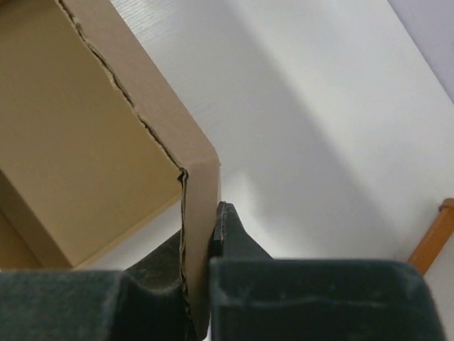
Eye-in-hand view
gap fingertips the box at (31, 108): 274 millimeters.
